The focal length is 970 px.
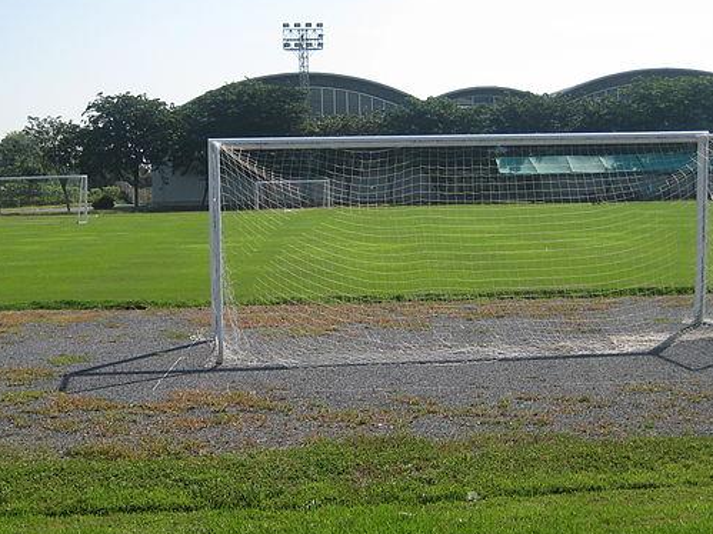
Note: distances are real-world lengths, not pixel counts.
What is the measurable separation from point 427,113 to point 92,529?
229ft

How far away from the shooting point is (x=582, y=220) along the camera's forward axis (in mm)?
35891

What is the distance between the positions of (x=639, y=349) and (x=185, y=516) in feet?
24.2

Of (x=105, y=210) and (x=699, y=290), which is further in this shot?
(x=105, y=210)

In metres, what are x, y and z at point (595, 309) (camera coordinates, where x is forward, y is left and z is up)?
(15.45, -3.72, -0.66)

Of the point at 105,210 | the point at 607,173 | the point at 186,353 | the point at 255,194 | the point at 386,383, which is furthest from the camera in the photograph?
the point at 105,210

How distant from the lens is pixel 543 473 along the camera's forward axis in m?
6.90

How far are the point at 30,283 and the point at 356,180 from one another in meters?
20.3

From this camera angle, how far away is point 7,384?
10.0 metres

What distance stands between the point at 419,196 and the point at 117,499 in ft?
107

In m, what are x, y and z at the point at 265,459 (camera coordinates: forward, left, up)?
(7.25, 0.69, -1.44)

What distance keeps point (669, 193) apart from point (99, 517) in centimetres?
2194

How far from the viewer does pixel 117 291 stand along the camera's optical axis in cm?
1810

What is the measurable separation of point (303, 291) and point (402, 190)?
1915 centimetres

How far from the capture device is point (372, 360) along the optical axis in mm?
11314

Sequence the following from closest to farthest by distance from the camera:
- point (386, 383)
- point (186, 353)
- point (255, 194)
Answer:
point (386, 383), point (186, 353), point (255, 194)

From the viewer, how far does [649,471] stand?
274 inches

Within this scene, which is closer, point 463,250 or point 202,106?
point 463,250

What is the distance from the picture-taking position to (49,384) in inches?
394

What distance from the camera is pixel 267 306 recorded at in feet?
53.1

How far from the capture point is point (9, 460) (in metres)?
7.25

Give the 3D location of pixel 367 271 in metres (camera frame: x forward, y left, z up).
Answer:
(21.31, -0.24, -0.11)
